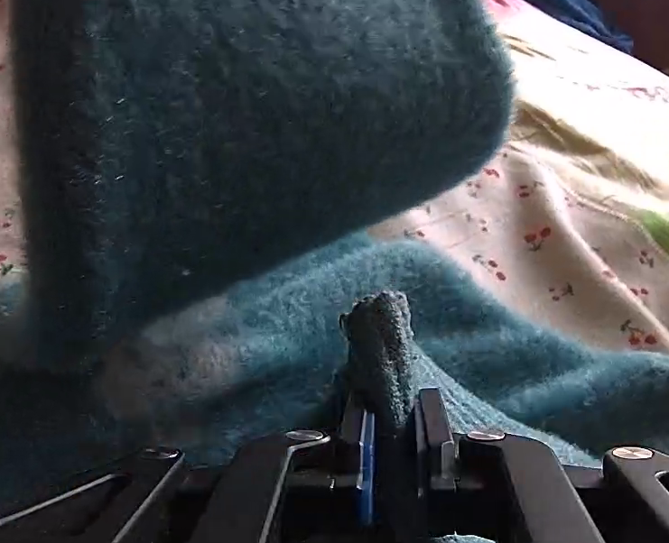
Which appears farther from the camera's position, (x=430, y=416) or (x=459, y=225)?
(x=459, y=225)

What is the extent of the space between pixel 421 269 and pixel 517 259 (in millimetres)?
101

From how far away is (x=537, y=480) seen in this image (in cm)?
8.2

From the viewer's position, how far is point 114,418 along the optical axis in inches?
6.42

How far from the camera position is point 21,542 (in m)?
0.065

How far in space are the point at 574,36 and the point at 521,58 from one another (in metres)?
0.286

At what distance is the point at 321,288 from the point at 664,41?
5.991 ft

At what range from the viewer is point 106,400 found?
0.164 meters

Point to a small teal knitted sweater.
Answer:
(577, 386)

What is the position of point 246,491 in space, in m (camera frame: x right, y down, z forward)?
(-0.011, 0.028, 0.082)

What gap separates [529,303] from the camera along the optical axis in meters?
0.305

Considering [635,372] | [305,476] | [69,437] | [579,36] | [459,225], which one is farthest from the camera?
[579,36]

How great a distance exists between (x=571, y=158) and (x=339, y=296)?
0.302m

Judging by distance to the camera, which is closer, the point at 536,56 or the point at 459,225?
the point at 459,225

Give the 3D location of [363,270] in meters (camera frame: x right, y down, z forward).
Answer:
(0.010, 0.000, 0.238)

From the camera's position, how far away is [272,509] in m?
0.077

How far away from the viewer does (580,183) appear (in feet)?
1.348

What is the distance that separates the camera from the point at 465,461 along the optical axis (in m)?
0.097
